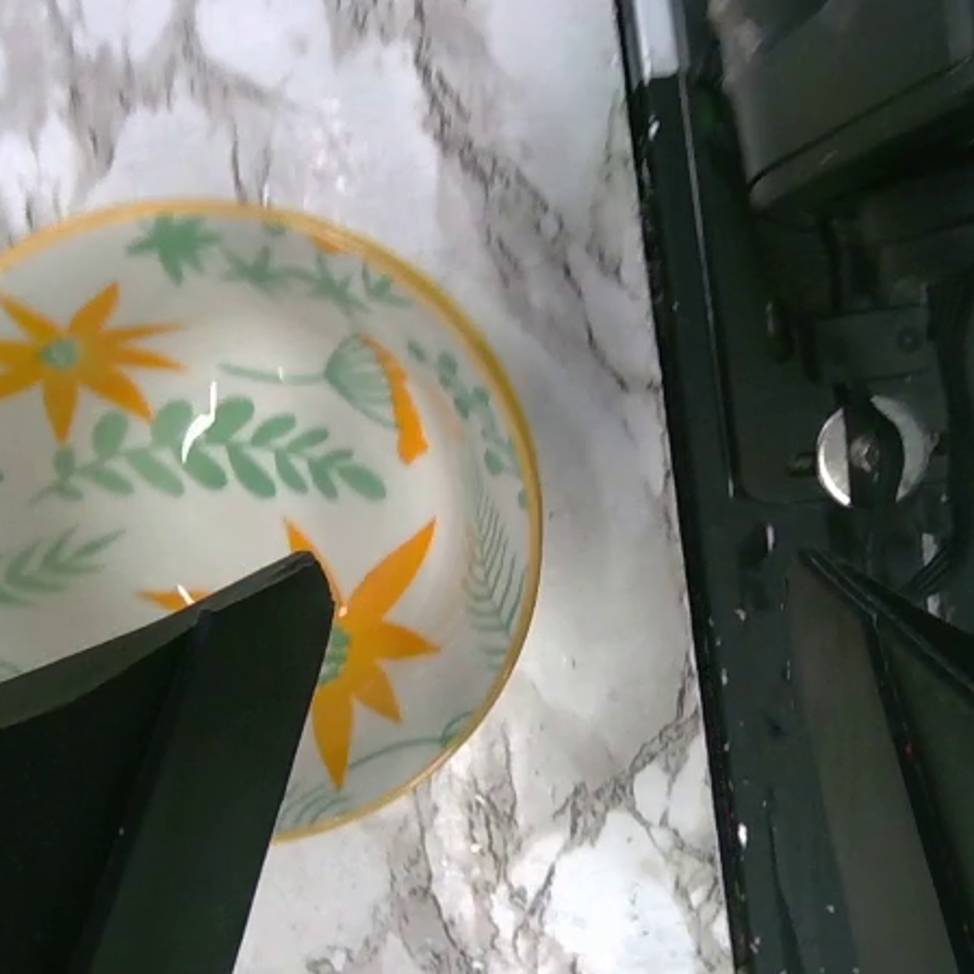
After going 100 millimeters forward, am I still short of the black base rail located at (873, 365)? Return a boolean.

false

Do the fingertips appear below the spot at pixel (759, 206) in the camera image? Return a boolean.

true

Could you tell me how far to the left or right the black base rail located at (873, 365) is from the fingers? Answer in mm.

right 78 millimeters

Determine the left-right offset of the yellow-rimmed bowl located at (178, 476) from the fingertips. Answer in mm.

left 89 millimeters

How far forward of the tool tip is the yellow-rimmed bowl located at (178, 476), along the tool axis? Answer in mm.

approx. 42 millimeters

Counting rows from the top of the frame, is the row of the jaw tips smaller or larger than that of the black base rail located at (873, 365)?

larger

